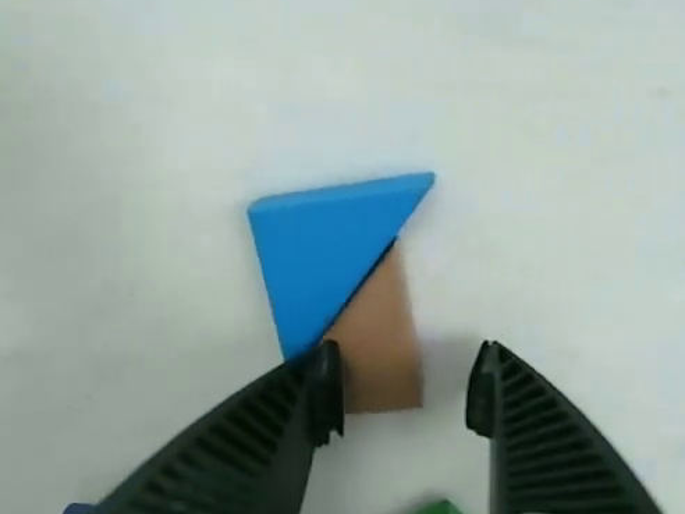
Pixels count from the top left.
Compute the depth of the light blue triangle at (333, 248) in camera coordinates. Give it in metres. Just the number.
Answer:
0.116
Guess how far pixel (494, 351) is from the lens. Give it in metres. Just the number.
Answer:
0.116
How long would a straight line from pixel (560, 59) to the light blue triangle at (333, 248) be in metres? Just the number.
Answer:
0.051
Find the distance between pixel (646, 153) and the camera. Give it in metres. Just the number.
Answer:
0.106
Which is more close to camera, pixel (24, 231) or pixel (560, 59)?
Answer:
pixel (560, 59)
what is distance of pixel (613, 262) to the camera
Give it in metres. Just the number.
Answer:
0.113
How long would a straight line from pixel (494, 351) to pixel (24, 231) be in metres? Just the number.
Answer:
0.097
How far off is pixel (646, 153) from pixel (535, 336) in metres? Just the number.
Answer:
0.040
